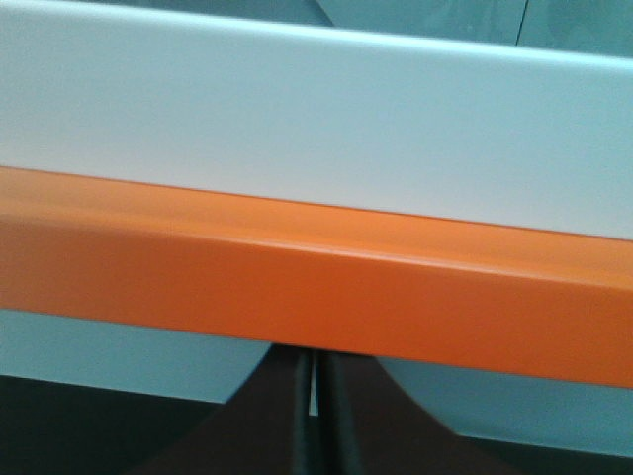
1. Is it more than 0.042 meters from the camera to pixel (215,26)?
Yes.
2. How long would a straight line from pixel (313,141) to pixel (360,44) be? Reply in plain English.
Around 0.021 meters.
3. Estimate depth: pixel (36,296). Reply in plain English.
It's roughly 0.093 meters from the lens.
4. So how far away from us is pixel (448,276) in this picture? Reply in plain English.
0.084 meters, roughly.
5. Let me know the depth of pixel (360,44). Reply in plain English.
The depth is 0.091 meters.
6. Give me the depth of pixel (113,17). Reply in plain English.
About 0.092 meters from the camera.
7. What depth does the camera see pixel (96,278) at? Reply in plain English.
It's 0.090 meters away.
